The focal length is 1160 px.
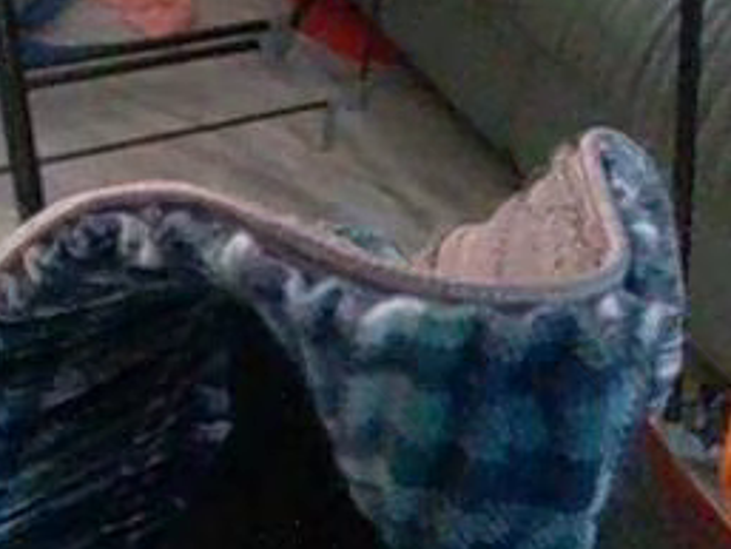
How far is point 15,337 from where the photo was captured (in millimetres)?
73

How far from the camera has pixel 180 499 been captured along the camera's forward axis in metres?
0.08

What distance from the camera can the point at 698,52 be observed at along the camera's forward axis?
0.95 metres

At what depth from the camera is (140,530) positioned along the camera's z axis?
86 millimetres

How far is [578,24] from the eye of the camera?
3.645ft

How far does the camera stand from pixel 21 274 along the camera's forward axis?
71 mm

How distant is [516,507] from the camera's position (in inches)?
2.29
